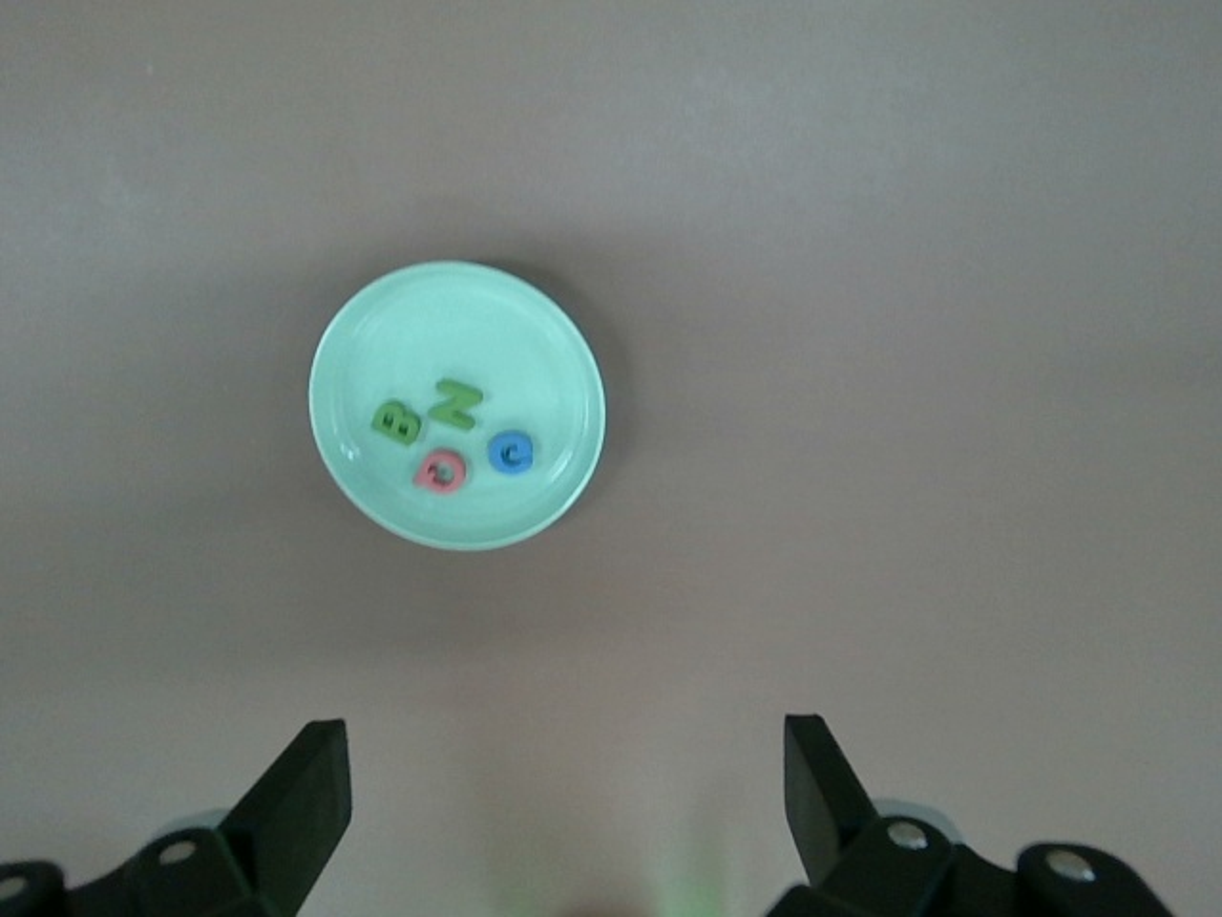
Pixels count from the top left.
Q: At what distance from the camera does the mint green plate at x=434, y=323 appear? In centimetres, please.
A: 49.6 cm.
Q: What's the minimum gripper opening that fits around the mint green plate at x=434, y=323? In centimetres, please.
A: 19.7 cm.
